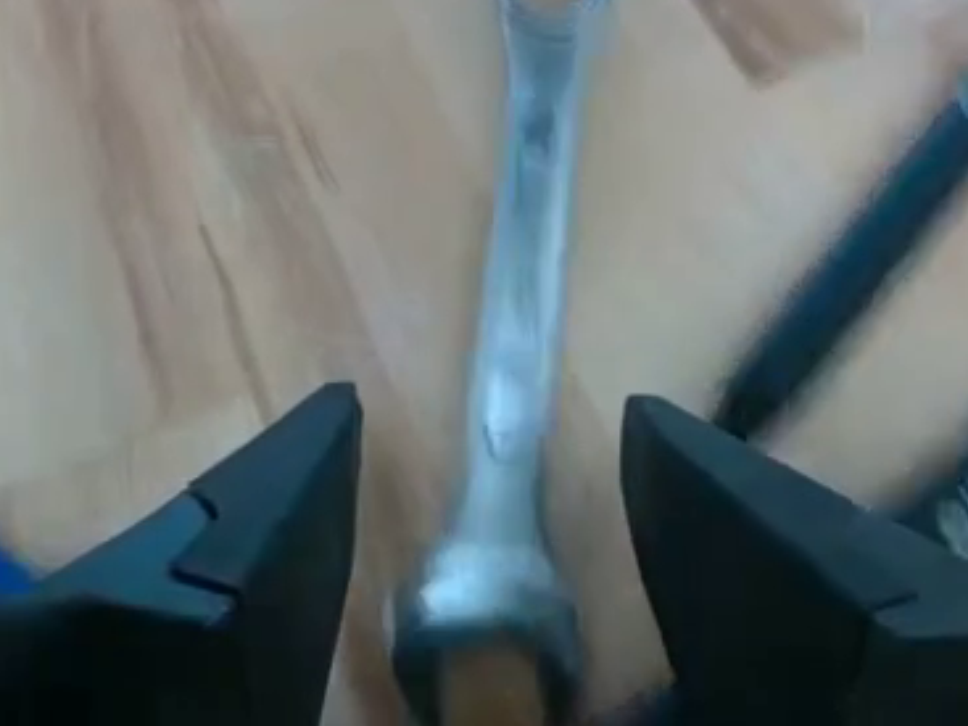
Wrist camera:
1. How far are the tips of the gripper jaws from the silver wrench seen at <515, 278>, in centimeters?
The gap is 2.7 centimeters.
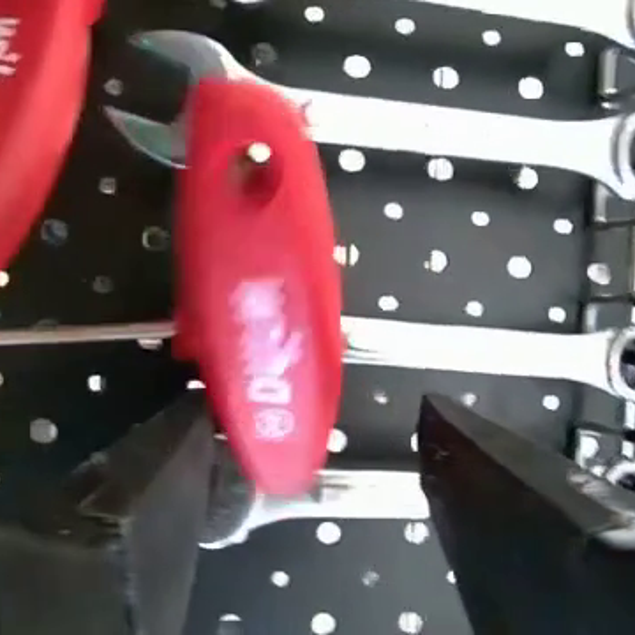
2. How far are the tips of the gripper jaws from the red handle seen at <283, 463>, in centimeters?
The gap is 1.1 centimeters.
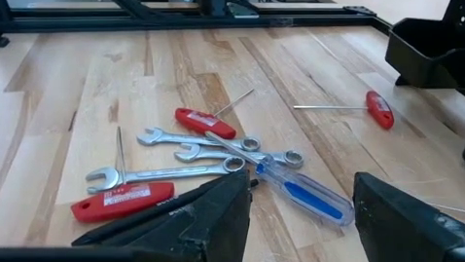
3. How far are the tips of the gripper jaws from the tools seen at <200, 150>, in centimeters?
The gap is 22.7 centimeters.
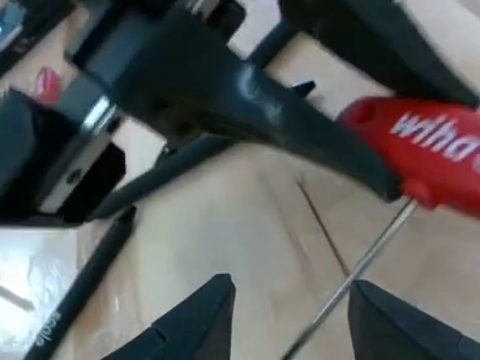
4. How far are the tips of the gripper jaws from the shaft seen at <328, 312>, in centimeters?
The gap is 3.5 centimeters.
